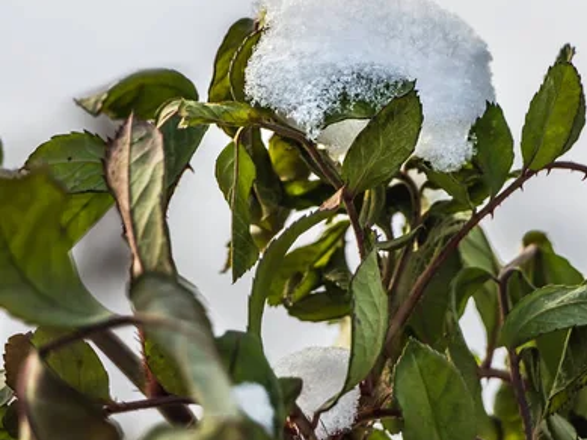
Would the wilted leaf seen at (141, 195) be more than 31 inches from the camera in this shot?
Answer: No
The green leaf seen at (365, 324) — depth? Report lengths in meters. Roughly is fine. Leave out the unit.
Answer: 0.37
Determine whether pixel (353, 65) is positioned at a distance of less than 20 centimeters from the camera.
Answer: No
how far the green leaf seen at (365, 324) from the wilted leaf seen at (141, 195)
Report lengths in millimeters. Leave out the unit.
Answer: 67
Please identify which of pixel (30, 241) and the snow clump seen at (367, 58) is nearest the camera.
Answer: pixel (30, 241)
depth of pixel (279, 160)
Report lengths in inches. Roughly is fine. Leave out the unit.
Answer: 19
